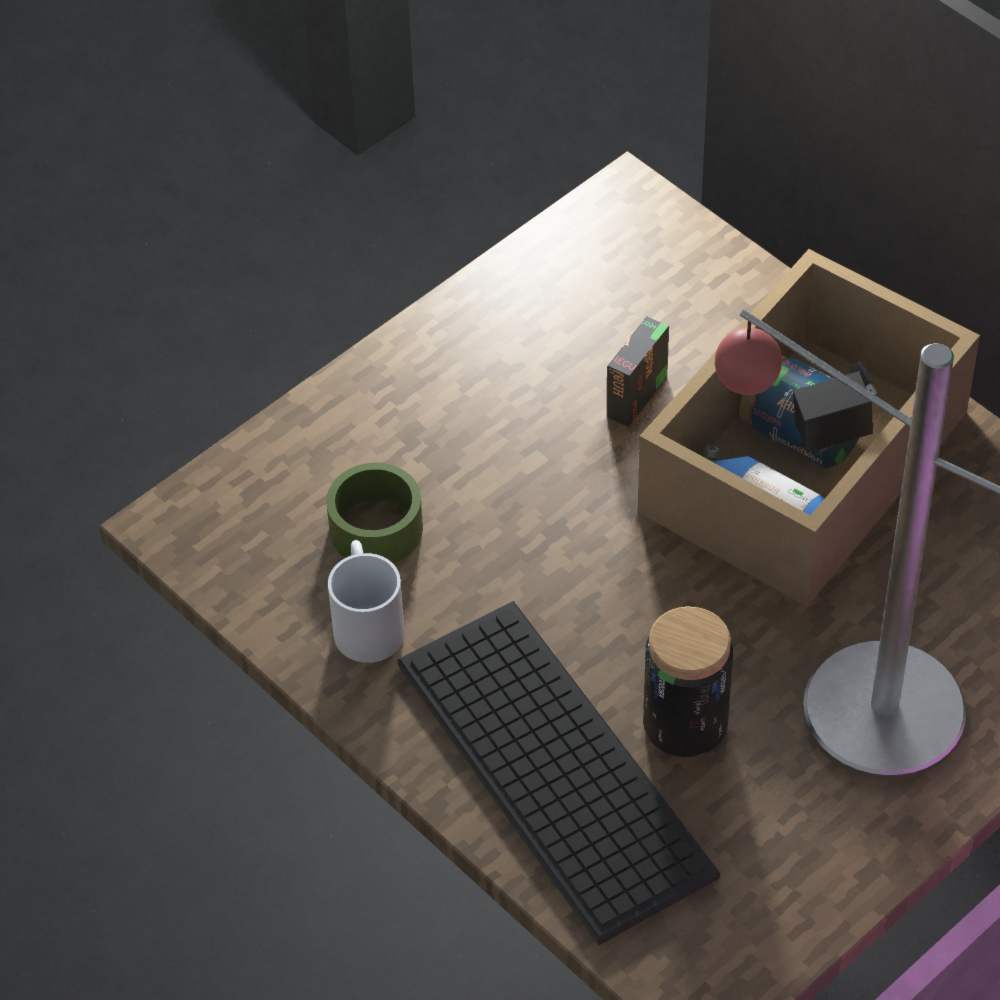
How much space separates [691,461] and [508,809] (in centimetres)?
38.2

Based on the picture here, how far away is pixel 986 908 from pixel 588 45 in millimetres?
2340

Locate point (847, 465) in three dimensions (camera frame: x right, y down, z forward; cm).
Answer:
(34.9, -3.5, 289.9)

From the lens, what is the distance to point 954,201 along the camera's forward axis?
3.021 metres

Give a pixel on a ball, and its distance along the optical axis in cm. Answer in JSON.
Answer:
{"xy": [748, 361], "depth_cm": 243.7}

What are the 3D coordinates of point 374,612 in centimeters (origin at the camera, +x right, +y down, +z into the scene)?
(-11.8, 10.6, 270.5)

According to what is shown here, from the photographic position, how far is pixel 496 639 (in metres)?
2.760

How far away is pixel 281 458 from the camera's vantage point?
9.593 feet

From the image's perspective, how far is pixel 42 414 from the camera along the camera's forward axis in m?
4.007

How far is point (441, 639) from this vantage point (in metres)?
2.765

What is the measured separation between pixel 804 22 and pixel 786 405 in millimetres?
451

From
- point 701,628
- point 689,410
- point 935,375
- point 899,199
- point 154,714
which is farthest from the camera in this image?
point 154,714

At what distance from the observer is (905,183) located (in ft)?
10.066

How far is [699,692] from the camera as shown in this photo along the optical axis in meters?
2.603

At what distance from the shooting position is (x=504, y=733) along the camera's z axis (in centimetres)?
269.3

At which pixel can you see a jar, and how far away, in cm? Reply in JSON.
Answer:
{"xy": [687, 682], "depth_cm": 259.5}

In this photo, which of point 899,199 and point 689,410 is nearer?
point 689,410

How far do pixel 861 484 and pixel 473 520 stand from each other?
391 mm
